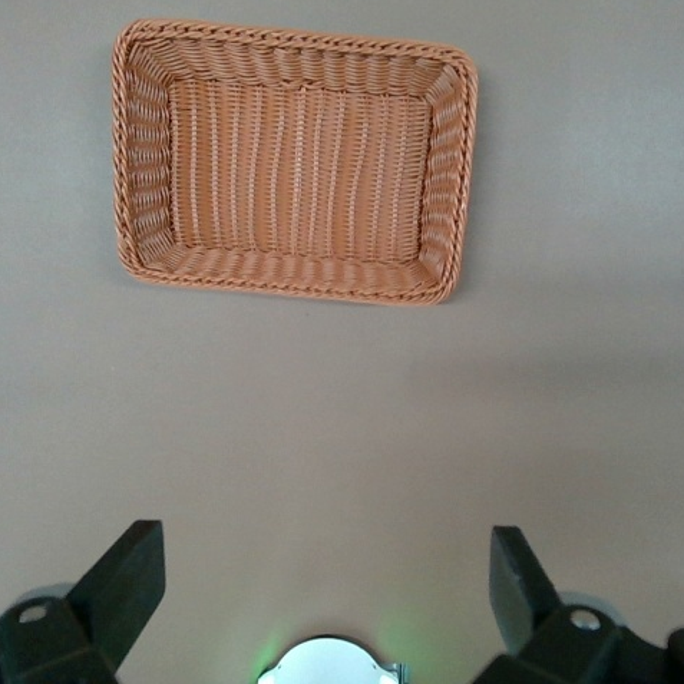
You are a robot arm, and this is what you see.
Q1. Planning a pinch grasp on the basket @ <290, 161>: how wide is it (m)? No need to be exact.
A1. ~0.25 meters

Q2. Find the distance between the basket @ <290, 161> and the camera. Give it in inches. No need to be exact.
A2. ~23 inches

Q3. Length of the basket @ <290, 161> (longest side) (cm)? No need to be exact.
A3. ~35 centimeters

